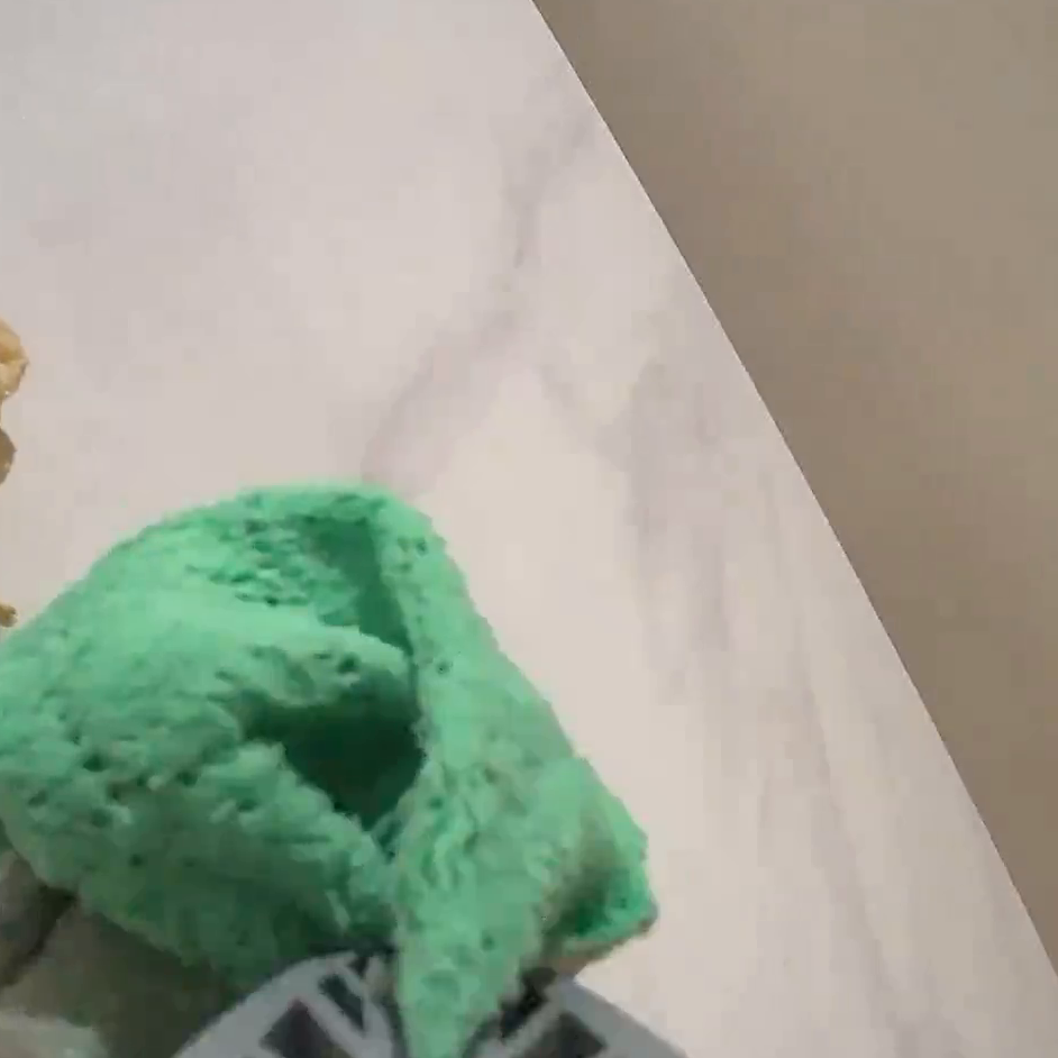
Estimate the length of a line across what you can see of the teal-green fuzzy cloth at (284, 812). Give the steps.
Actual span ≈ 4.8 cm
Edges: (169, 957), (466, 585)
Apparent span = √((466 − 169)² + (957 − 585)²) = 476 px
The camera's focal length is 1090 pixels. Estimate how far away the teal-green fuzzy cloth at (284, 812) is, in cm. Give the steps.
Depth = focal length × actual span / apparent span = 1090 × 4.8 / 476 = 11.0 cm
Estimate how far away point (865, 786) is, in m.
0.578
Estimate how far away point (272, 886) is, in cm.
10.1
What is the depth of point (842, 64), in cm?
81.9
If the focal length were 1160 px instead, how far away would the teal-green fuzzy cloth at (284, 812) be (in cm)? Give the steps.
Depth = focal length × actual span / apparent span = 1160 × 4.8 / 476 = 11.7 cm
